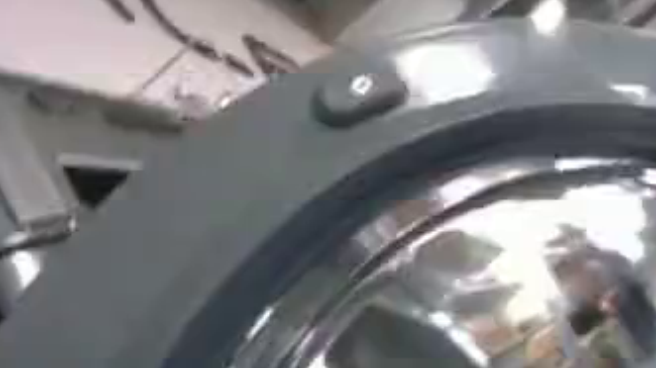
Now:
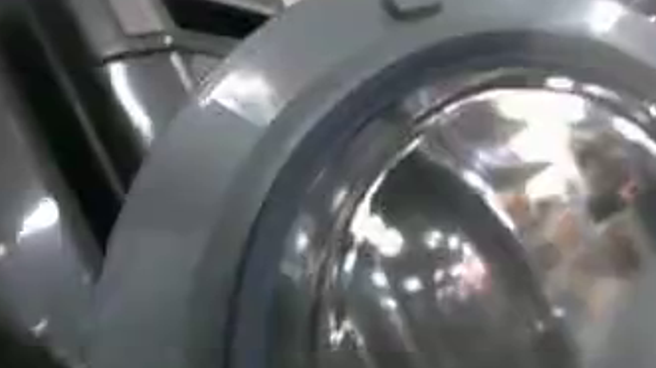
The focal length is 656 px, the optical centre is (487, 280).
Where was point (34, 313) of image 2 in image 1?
out of view
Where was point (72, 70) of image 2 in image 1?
out of view
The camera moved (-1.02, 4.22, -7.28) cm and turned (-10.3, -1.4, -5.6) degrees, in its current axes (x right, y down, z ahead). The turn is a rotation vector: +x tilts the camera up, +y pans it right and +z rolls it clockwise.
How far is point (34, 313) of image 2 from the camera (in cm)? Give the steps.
Match in image 1: out of view, so can't triangulate
Depth ≈ 32.3 cm
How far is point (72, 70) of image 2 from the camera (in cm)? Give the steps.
Match in image 1: out of view, so can't triangulate
Depth ≈ 44.1 cm
